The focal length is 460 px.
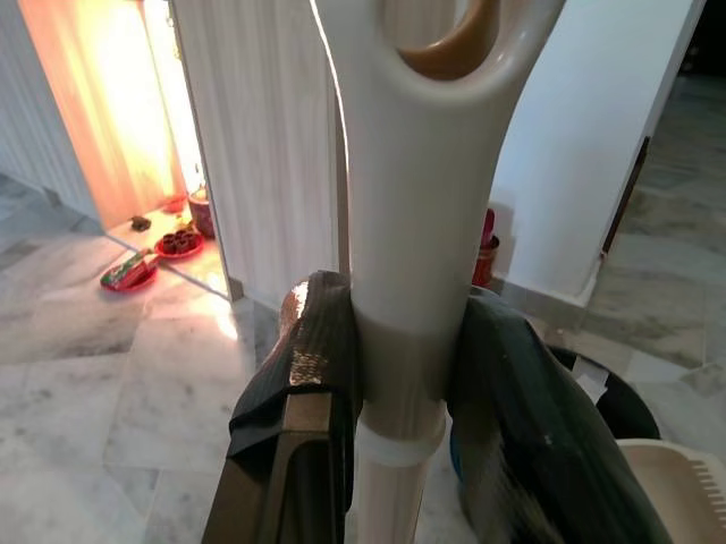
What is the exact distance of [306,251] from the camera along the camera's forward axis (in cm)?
105.9

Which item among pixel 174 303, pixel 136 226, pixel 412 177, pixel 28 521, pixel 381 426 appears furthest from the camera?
pixel 136 226

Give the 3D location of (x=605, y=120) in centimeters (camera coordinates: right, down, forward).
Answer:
(51.5, -32.9, 100.1)

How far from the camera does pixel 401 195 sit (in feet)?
0.216

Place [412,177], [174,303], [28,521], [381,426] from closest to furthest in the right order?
[412,177], [381,426], [28,521], [174,303]

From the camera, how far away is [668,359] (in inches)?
47.06

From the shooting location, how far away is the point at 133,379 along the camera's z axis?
1130 mm

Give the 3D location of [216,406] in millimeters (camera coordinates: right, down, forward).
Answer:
(-349, 309, 1065)

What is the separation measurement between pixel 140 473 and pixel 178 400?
182 millimetres

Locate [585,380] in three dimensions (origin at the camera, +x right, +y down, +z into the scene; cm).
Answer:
(37.1, 18.4, 78.7)

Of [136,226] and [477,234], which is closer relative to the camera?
[477,234]

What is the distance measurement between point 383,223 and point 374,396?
0.038m

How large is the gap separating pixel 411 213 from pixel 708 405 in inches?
51.73

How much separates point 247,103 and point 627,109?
789 millimetres

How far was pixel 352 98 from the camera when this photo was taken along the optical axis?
0.062 meters

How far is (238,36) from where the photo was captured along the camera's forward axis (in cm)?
86.4

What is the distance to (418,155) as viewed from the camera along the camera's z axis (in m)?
0.062

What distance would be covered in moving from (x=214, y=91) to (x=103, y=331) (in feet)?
2.430

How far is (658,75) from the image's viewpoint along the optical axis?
3.005ft

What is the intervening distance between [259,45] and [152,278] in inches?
35.31

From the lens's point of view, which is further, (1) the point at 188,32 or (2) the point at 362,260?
(1) the point at 188,32

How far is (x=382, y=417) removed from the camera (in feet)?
0.313

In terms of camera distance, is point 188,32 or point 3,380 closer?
point 188,32
